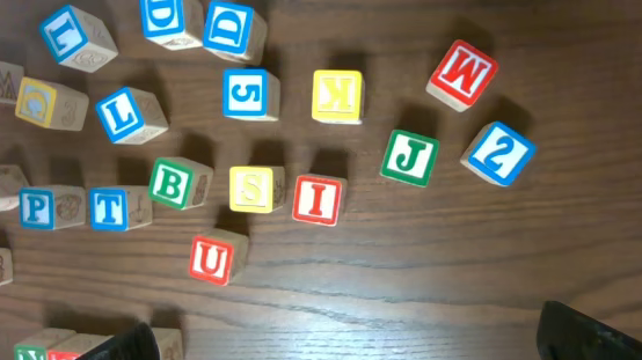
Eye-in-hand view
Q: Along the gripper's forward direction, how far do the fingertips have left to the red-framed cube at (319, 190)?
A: 15.5 centimeters
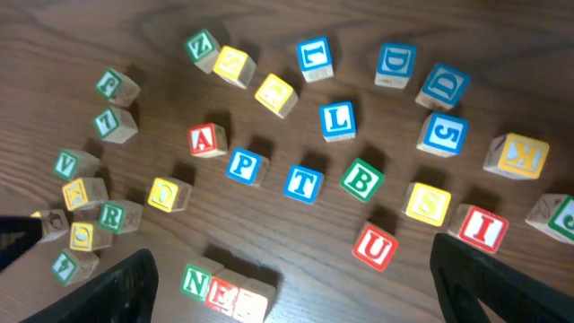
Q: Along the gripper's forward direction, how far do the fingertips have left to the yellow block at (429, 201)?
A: 14.0 centimeters
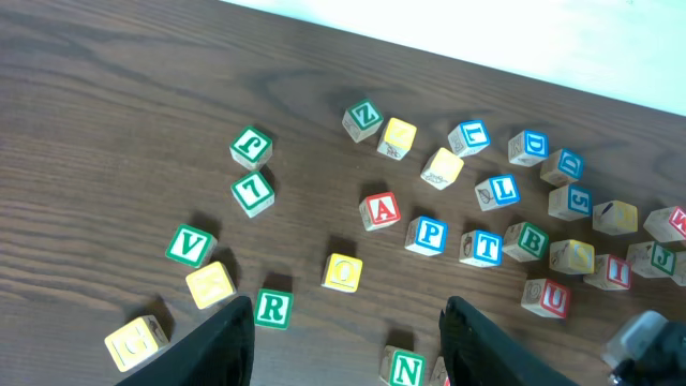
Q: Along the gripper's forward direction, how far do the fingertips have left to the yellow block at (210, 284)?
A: 15.8 centimeters
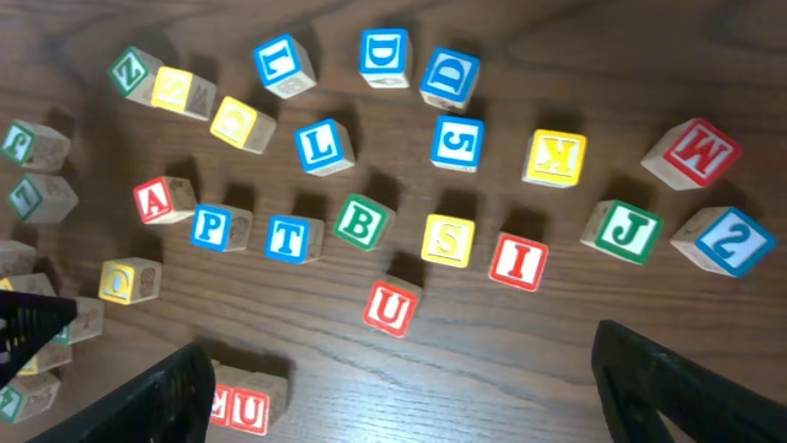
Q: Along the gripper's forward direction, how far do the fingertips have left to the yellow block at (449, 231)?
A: 15.7 centimeters
